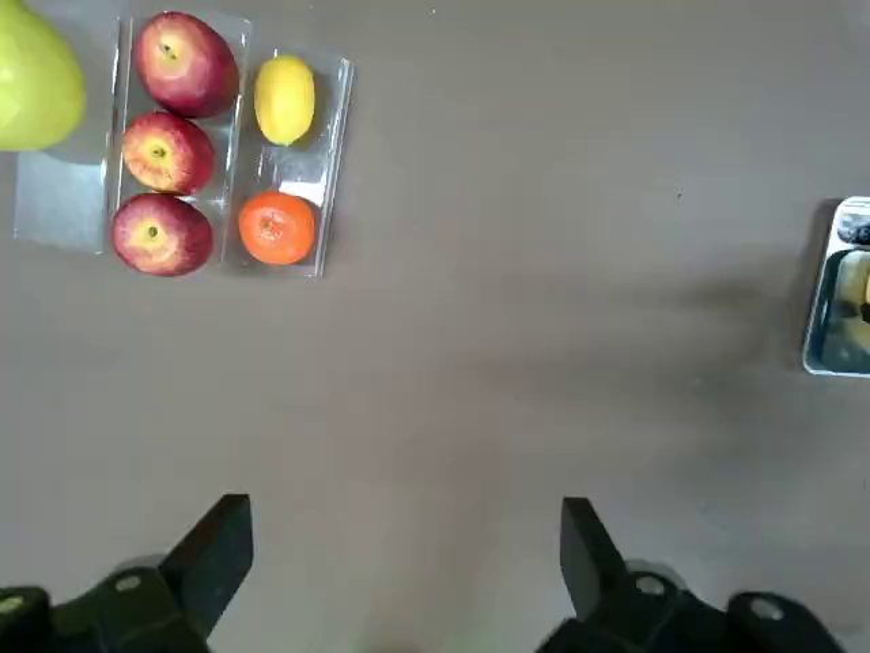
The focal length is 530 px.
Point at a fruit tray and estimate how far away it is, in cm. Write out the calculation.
Pixel: (838, 329)
Endpoints: (836, 210), (836, 374)
Apparent span = 374 - 210 = 164 px
Actual span ≈ 19.0 cm
Distance from the camera = focal length · actual span / apparent span = 530 · 19.0 / 164 = 61.4 cm
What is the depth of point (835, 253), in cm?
59.4
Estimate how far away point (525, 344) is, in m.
0.625
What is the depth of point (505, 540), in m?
0.670
